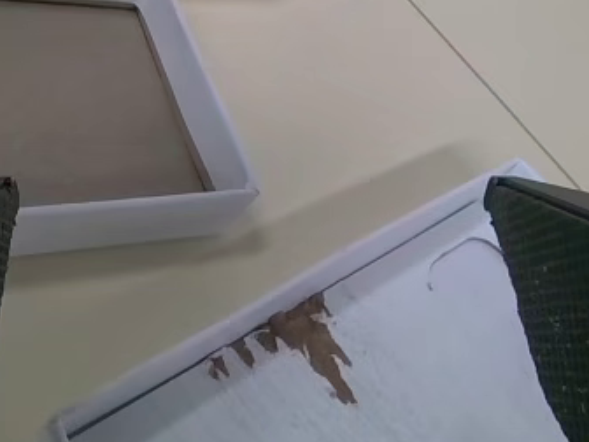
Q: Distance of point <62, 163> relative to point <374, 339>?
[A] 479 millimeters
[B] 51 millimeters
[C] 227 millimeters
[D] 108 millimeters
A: [D]
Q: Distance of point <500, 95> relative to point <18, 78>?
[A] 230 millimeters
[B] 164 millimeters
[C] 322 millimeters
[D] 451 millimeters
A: [A]
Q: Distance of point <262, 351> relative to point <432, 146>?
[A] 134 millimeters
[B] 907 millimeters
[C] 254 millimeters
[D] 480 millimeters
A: [A]
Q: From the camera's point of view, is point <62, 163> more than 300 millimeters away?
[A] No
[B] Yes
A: [A]
